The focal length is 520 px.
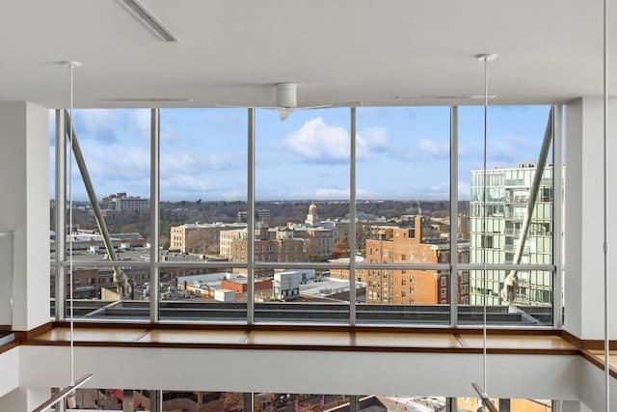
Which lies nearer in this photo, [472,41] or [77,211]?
[472,41]

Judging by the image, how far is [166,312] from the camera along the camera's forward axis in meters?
5.48

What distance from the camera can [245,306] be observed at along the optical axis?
5422 mm

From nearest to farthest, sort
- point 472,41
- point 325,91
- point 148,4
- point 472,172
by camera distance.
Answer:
point 148,4, point 472,41, point 325,91, point 472,172

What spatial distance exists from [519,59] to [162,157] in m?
3.61

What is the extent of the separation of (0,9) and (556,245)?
16.2 ft

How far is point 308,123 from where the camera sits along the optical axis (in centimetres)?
536

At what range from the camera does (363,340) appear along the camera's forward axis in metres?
4.88

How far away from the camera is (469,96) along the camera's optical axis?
4.43m

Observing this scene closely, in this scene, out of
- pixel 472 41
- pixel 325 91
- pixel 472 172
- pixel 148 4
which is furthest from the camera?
pixel 472 172

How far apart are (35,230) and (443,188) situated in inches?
160

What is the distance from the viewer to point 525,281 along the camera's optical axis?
5.23 metres

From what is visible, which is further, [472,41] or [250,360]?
[250,360]

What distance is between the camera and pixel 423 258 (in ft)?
17.4

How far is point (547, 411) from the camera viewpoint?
495cm

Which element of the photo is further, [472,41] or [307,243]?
[307,243]

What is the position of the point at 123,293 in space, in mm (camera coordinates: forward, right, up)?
(5492, -1962, -933)

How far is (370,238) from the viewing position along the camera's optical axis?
5.38 meters

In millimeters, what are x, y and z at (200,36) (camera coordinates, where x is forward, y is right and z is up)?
(2904, -610, 954)

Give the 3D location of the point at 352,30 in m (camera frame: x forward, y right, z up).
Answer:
(2.82, 0.24, 0.96)

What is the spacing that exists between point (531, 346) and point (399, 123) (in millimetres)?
2457

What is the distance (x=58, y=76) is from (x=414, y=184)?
133 inches

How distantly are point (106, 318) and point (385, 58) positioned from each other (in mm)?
4031
